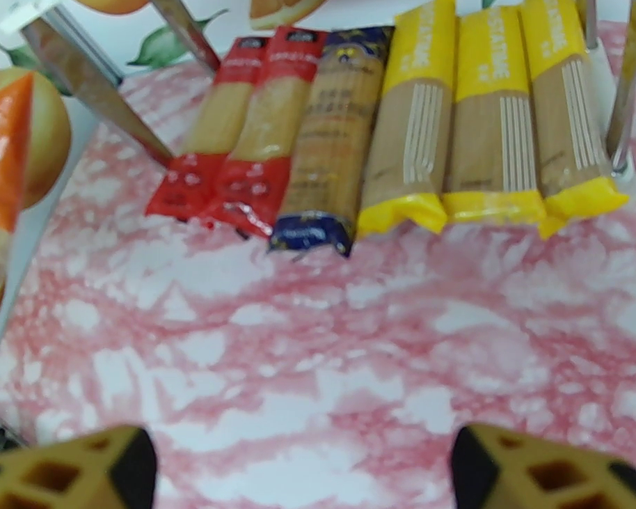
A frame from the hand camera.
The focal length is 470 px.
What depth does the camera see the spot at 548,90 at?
The depth is 34.5 cm.

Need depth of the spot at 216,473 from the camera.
Estimated at 41.3 cm.

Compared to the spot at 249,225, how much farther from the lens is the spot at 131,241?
19.0 cm more distance.

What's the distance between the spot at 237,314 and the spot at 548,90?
Estimated: 37.8 cm.

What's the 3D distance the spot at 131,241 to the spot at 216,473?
About 34.3 cm, straight-line.

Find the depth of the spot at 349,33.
It's about 47.7 cm away.

